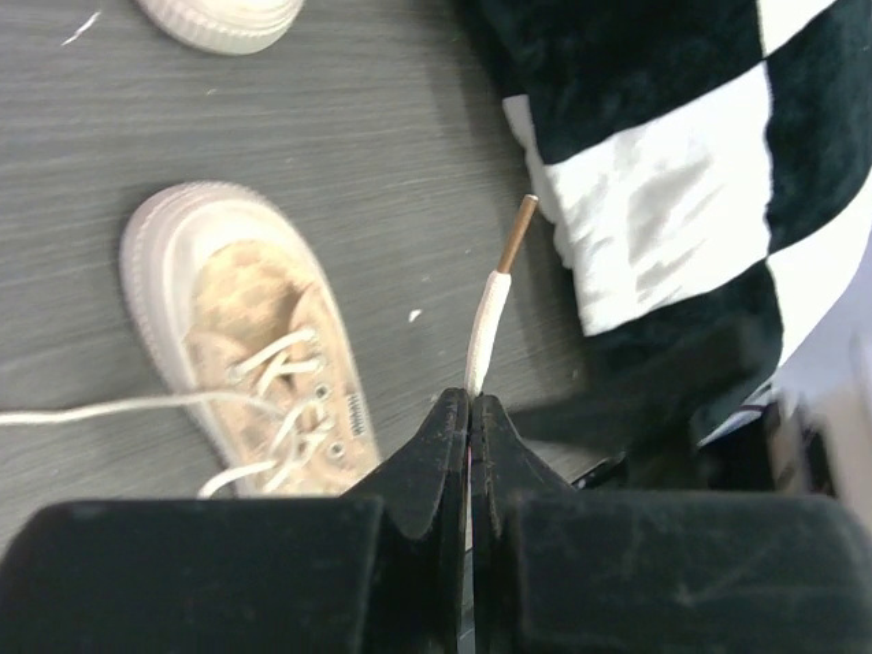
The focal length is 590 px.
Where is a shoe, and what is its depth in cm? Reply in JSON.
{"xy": [223, 281], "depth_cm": 28.9}
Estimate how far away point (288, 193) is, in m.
0.35
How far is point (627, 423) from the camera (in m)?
0.25
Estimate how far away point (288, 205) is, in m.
0.35
